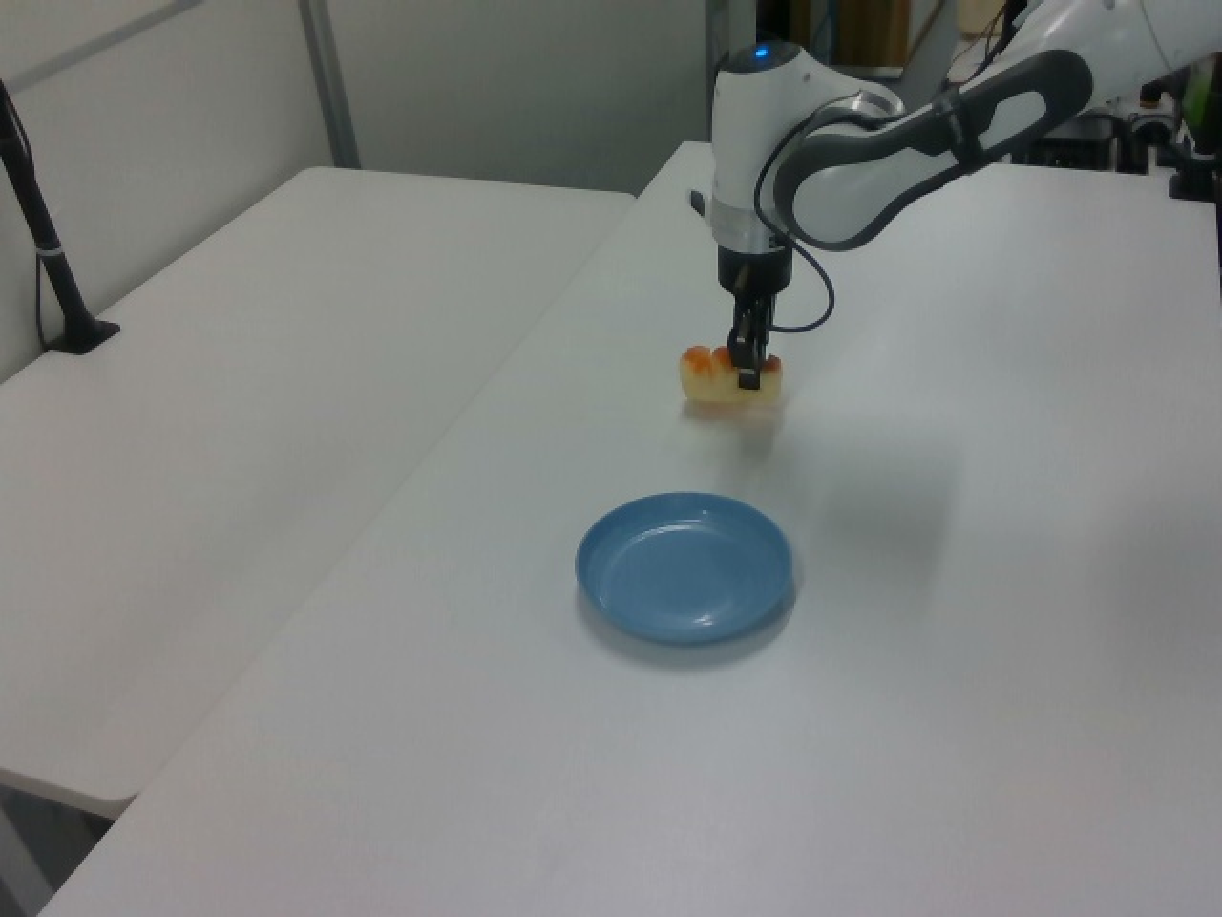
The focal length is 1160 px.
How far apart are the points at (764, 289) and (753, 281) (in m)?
0.015
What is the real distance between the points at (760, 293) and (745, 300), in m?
0.017
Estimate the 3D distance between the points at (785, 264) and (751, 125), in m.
0.161
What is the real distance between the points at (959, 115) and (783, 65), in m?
0.172
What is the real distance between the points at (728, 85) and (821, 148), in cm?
12.3
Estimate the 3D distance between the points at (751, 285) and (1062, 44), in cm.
36.2
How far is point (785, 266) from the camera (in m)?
1.142
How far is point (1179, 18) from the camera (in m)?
0.854
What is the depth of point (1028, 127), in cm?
90.2
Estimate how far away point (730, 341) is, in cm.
116.1
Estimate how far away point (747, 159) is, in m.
1.048
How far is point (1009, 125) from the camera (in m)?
0.902
